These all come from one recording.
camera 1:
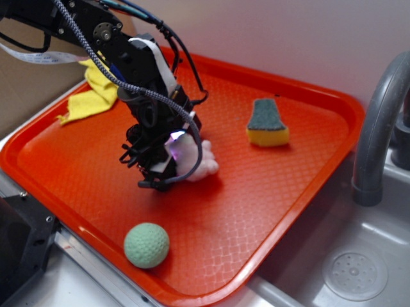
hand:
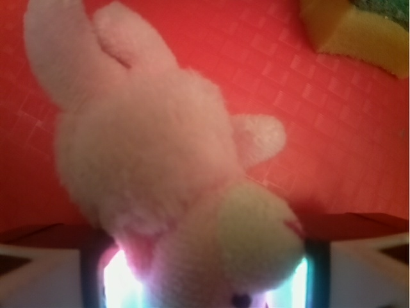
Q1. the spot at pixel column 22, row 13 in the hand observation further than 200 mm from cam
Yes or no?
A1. no

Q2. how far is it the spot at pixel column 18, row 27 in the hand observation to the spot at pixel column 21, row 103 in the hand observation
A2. 30 mm

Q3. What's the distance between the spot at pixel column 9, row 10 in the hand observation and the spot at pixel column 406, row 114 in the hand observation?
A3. 167 mm

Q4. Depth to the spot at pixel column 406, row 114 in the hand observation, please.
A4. 80 mm

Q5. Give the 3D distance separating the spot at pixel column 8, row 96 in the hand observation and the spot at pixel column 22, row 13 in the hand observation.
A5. 33 mm

